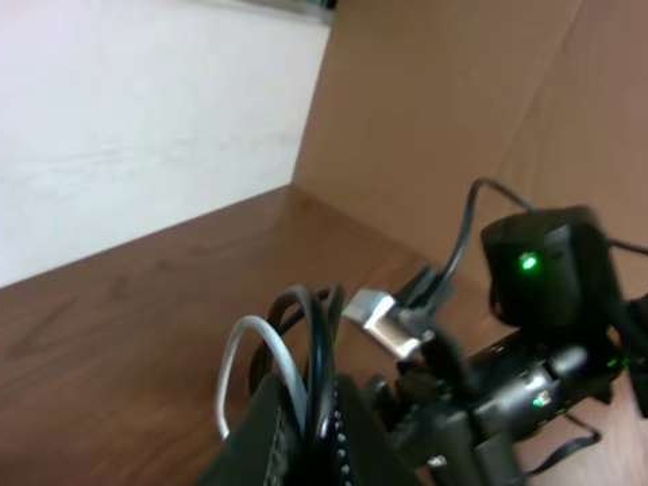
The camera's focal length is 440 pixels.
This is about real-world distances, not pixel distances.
1. How far is the spot at pixel (434, 251) located from the spot at pixel (505, 96)? No need to be exact.
33 centimeters.
2. I'm trying to figure out how much farther back the spot at pixel (351, 49) is than the spot at pixel (192, 137). Any idea? No need to be exact.
20 centimeters.
3. From where this photo was taken, how far away is the spot at pixel (196, 429)? No need to be exact.
44 centimeters.
4. Less than 30 centimeters from the camera: is that where the spot at pixel (505, 96) is? Yes or no?
No.
